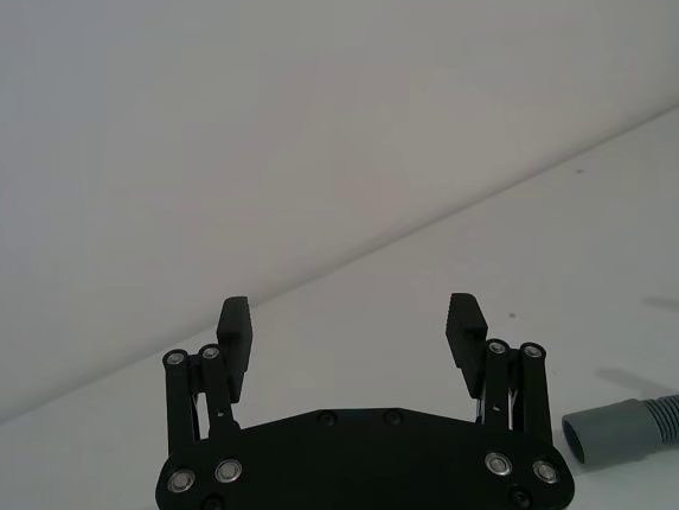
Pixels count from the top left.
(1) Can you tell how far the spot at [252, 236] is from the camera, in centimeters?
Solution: 38 cm
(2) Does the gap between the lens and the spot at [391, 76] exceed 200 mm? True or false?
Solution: true
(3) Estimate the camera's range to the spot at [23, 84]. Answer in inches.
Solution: 10 in
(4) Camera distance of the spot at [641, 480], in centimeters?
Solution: 23 cm
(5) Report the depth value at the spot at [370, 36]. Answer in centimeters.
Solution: 36 cm
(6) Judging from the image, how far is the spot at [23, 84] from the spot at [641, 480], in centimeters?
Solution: 39 cm
